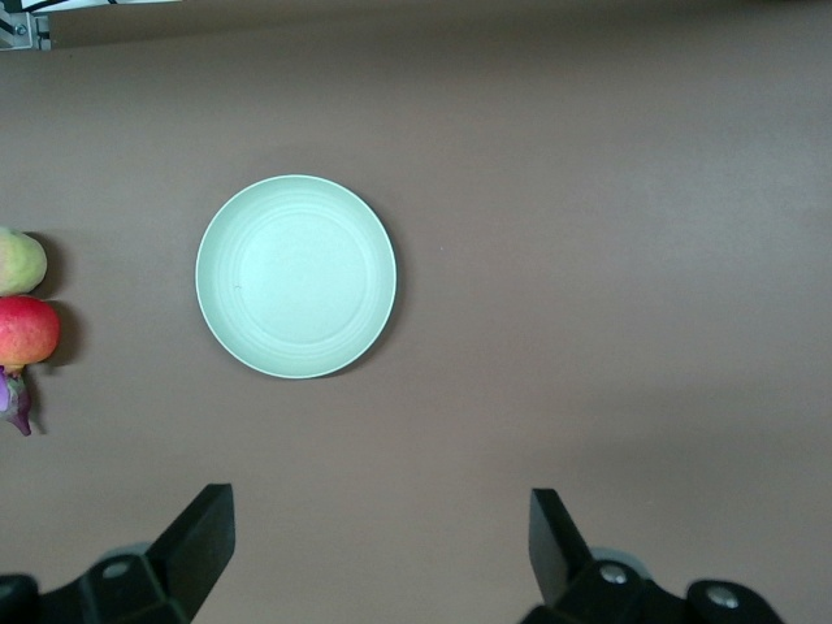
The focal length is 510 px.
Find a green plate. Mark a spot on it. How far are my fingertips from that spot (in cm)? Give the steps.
Where the fingertips would meet: pixel (386, 497), depth: about 16.4 cm
Green plate: pixel (297, 276), depth: about 57.7 cm
Forward = object depth - fingertip depth = 57.7 - 16.4 = 41.3 cm
Right of the fingertips: about -12.9 cm
Down from the fingertips: about -10.3 cm
Straight-line distance = sqrt(forward^2 + right^2 + down^2) = sqrt(41.3^2 + (-12.9)^2 + (-10.3)^2) = 44.5 cm
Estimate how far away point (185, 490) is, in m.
0.600
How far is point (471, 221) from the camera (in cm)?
57.2
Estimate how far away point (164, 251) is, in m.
0.591
